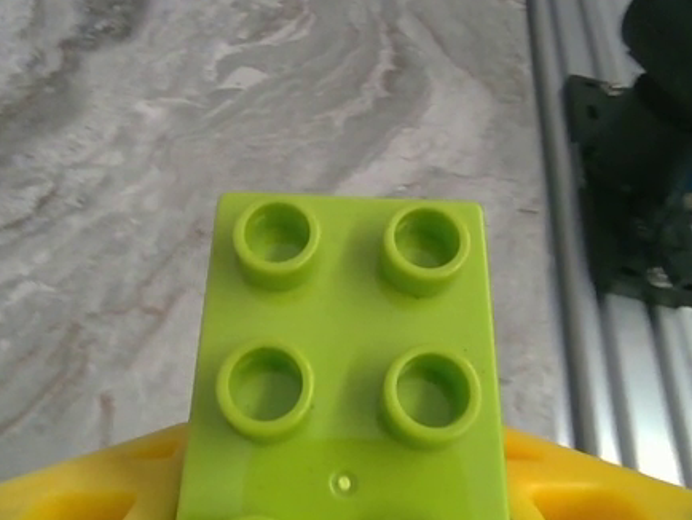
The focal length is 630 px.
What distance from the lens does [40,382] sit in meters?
0.258

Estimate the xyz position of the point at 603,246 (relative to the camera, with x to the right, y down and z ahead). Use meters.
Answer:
(0.149, -0.008, 0.368)

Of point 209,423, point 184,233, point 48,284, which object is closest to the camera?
point 209,423

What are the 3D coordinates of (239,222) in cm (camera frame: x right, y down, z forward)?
(-1.2, -0.4, 6.9)

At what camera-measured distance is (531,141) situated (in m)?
0.428

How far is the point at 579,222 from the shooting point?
38.9cm

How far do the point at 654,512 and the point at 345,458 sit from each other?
32 millimetres

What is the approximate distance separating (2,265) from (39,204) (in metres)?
0.039

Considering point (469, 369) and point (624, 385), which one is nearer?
point (469, 369)

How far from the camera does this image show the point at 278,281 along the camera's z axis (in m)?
0.068

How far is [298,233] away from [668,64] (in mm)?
324

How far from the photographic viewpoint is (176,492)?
6.9 centimetres

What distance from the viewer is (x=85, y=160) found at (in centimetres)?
33.4

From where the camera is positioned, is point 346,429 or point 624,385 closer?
point 346,429

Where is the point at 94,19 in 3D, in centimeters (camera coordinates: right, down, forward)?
(-17.1, -16.3, 40.9)

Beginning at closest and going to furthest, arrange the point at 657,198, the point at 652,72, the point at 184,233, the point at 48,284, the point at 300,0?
the point at 48,284 → the point at 184,233 → the point at 652,72 → the point at 657,198 → the point at 300,0

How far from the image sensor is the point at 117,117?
14.10 inches

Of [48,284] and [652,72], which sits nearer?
[48,284]

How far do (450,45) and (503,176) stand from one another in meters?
0.141

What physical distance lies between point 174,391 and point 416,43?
327mm

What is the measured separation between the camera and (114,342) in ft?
0.905

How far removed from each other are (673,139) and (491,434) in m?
0.351

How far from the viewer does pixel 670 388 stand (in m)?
0.328
